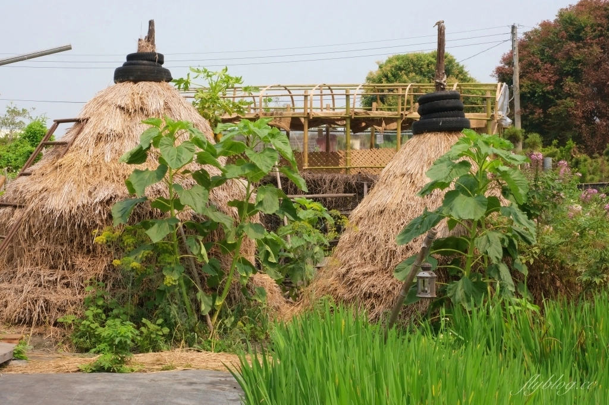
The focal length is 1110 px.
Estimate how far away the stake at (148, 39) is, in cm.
1110.0
